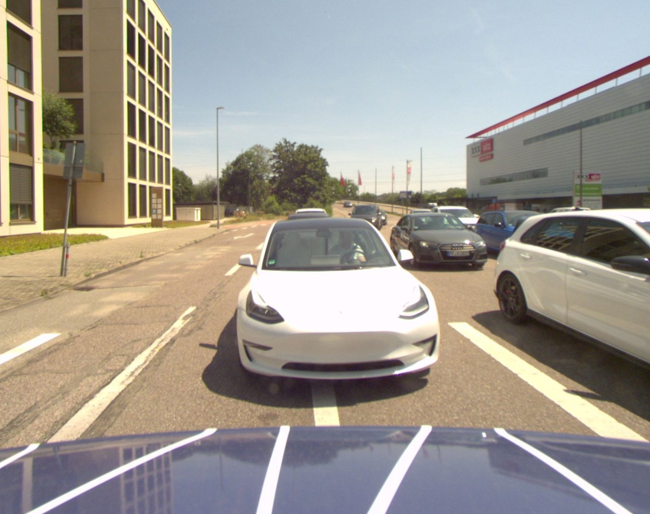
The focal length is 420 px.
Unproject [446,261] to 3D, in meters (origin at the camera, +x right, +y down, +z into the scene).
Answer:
(2.71, 0.06, 10.00)

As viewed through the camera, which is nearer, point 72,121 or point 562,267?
point 562,267

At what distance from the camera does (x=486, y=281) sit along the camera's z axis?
31.7ft

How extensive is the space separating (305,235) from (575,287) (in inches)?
117

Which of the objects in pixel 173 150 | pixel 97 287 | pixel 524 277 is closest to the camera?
pixel 524 277

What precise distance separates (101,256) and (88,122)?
23.3 metres

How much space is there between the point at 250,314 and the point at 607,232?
3.51 m

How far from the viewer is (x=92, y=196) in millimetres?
33072

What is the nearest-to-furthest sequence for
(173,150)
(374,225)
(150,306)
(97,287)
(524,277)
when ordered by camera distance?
(524,277) → (150,306) → (97,287) → (374,225) → (173,150)

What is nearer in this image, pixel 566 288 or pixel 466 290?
pixel 566 288

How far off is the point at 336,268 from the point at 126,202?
32.9 metres

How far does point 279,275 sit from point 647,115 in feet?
339

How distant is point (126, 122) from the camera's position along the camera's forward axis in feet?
107

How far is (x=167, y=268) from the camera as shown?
13110 millimetres

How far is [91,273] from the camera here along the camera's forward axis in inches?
439

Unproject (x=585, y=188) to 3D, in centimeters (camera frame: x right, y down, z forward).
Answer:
(2820, -784, 4857)

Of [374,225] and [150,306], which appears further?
[374,225]

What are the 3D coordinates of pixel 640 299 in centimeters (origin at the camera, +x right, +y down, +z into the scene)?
(248, 32, 366)

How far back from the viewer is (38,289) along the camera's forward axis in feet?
30.3

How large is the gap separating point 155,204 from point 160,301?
2933 centimetres

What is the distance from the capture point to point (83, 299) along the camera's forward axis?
8694 millimetres

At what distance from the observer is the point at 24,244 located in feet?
53.2

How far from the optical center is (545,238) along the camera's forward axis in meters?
5.26
